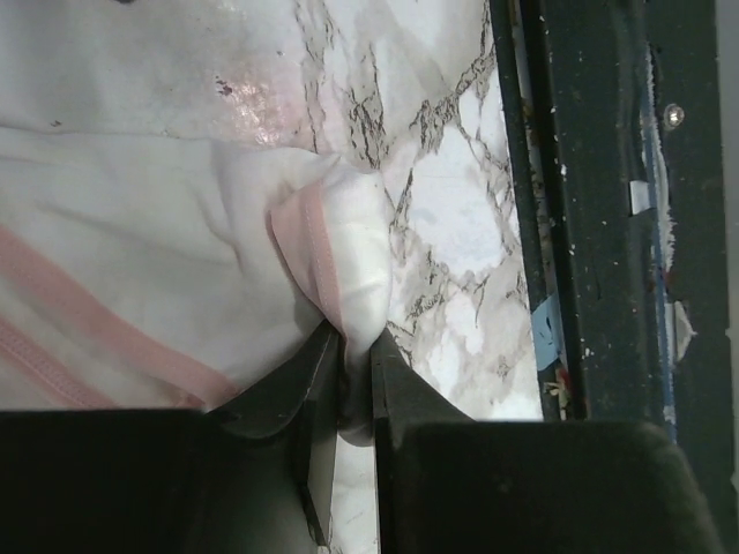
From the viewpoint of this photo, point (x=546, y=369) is 228 millimeters away.
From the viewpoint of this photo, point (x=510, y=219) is 187 millimeters away.
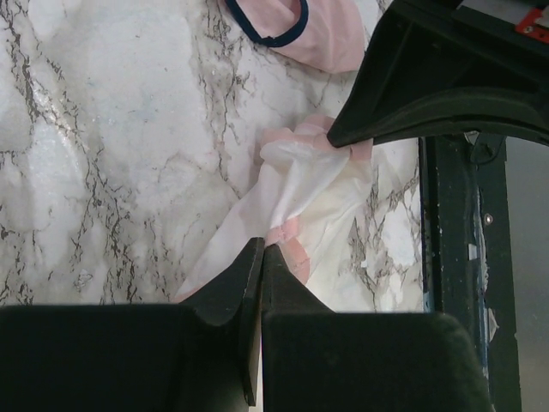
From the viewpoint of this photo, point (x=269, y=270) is 105 millimeters away.
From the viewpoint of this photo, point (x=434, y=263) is 331 millimeters away.
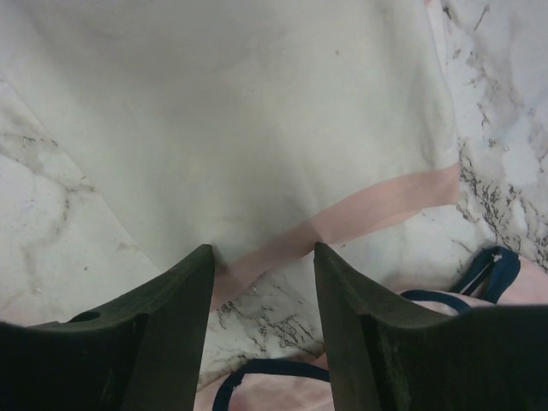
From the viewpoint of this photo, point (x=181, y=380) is 96 millimeters away.
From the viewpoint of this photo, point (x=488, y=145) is 161 millimeters away.
